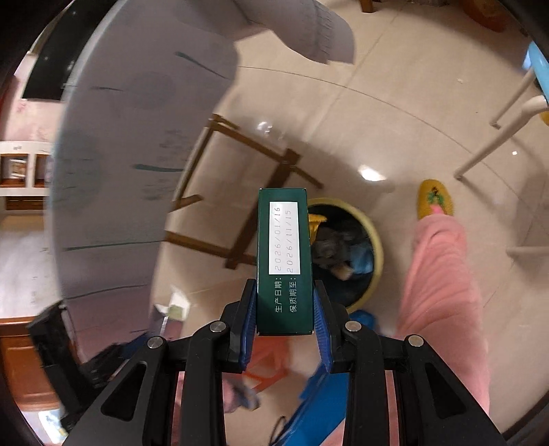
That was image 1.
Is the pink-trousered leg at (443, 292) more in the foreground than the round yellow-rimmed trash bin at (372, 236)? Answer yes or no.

yes

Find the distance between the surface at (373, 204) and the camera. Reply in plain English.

About 60.9 centimetres.

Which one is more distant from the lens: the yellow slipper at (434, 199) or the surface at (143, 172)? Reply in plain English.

The yellow slipper at (434, 199), by depth.

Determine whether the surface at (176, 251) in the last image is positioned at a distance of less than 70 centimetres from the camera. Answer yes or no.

no

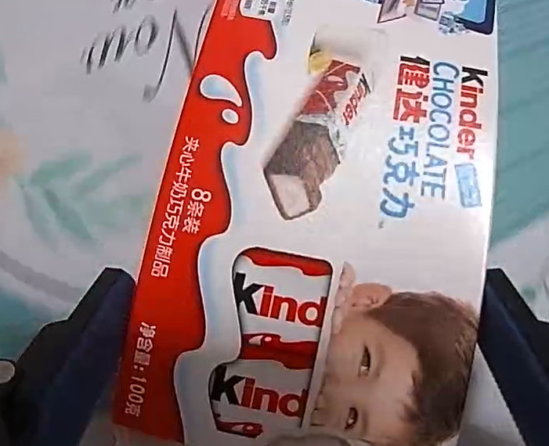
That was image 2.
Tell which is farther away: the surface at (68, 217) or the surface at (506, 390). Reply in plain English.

The more distant is the surface at (68, 217).

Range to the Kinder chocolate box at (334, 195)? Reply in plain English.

The Kinder chocolate box at (334, 195) sits about 11.3 centimetres away.

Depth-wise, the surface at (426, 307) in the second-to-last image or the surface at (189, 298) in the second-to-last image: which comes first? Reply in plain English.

The surface at (426, 307) in the second-to-last image.

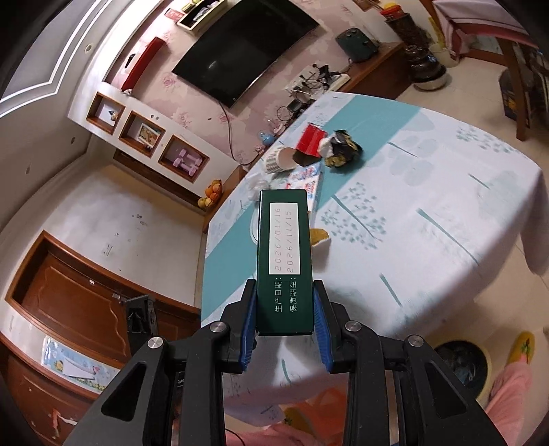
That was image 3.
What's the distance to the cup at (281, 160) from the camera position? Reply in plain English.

44.8 centimetres.

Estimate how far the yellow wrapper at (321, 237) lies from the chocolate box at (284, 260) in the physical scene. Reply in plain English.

It's about 17.5 centimetres.

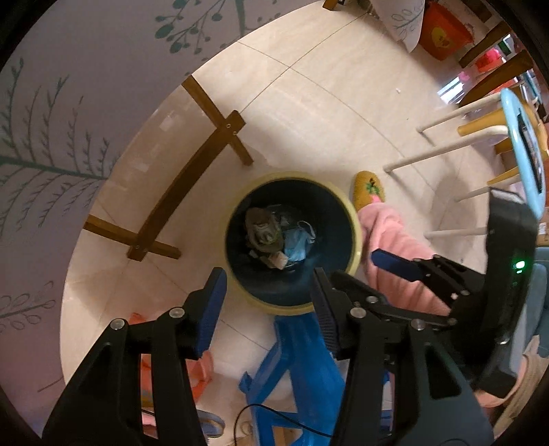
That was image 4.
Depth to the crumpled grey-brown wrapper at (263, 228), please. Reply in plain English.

Estimated at 47.5 centimetres.

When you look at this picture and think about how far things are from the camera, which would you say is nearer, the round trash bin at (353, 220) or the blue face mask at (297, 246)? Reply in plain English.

That would be the round trash bin.

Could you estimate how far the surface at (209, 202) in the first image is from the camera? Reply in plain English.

About 105.2 centimetres.

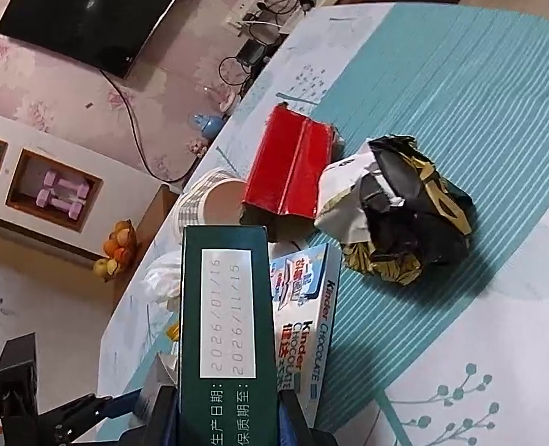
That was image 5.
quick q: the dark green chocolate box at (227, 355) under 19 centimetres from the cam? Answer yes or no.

yes

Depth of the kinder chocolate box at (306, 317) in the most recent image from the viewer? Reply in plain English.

The depth is 20.1 centimetres.

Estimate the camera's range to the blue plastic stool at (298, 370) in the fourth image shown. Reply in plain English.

That's 35.1 centimetres.

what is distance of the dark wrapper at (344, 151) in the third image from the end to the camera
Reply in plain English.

About 29.9 centimetres.

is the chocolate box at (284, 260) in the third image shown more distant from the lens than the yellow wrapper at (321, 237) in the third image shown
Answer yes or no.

no

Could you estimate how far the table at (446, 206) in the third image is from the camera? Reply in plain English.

16.6 centimetres, roughly.

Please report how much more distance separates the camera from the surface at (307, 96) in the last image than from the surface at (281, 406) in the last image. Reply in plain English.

Looks like 23.7 centimetres.

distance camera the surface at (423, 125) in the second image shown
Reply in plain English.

Roughly 11.5 centimetres from the viewpoint.

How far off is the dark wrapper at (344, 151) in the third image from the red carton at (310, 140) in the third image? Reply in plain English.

Somewhere around 12.0 centimetres.

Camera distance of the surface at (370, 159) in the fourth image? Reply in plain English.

The camera is 63.1 centimetres from the surface at (370, 159) in the fourth image.

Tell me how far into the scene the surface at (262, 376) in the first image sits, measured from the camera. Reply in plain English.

77.2 centimetres.

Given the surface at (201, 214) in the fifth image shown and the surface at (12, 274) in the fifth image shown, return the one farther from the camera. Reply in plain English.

The surface at (12, 274) in the fifth image shown, it's more distant.

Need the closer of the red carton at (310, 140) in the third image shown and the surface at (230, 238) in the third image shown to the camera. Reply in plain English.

The red carton at (310, 140) in the third image shown is closest.

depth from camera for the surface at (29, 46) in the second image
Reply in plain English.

About 12.3 centimetres.

